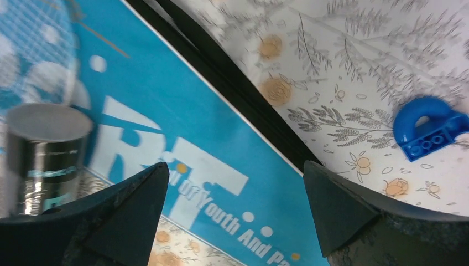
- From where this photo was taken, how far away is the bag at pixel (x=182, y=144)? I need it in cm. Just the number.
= 24.6
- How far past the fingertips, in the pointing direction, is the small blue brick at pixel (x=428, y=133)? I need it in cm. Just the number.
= 3.7
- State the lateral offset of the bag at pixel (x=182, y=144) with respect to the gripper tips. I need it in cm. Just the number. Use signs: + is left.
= 5.5
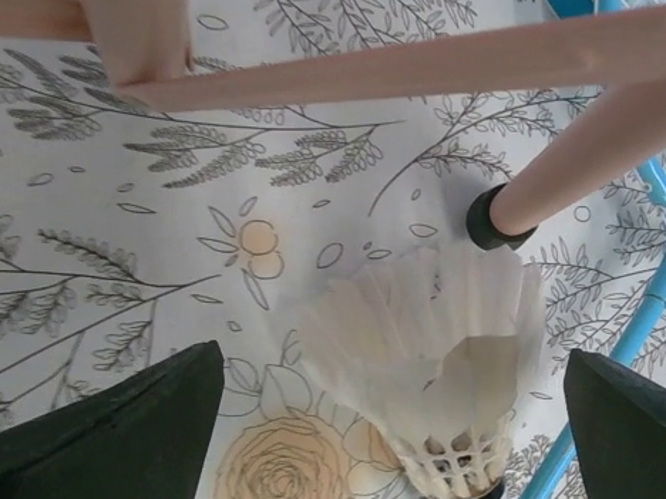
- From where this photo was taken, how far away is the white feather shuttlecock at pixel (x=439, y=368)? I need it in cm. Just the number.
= 15.5
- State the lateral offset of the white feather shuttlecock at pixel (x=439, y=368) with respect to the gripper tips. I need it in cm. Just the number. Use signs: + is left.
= -1.2
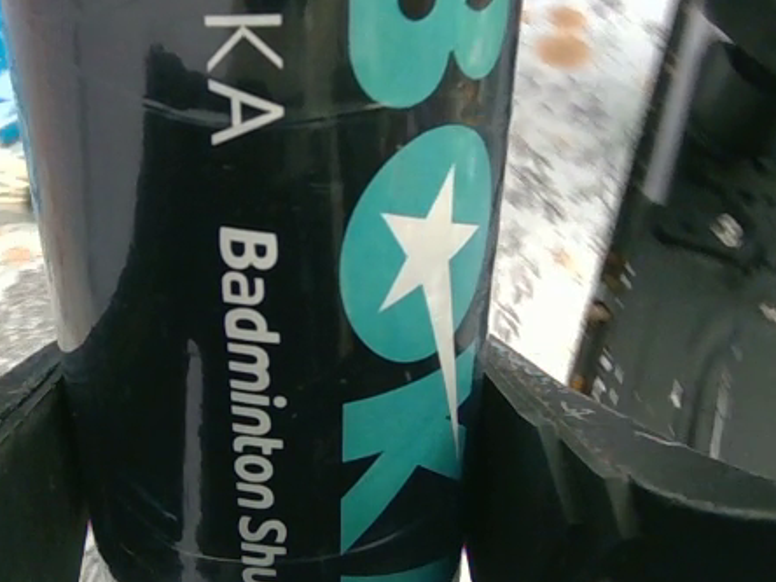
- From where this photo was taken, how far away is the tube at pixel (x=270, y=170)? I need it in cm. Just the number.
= 7.3
